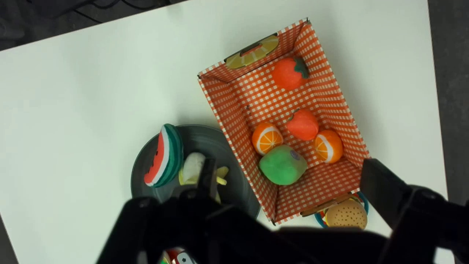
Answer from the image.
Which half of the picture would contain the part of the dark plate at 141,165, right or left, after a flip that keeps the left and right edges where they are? left
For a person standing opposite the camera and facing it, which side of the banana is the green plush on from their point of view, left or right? left
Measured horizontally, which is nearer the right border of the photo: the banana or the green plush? the green plush
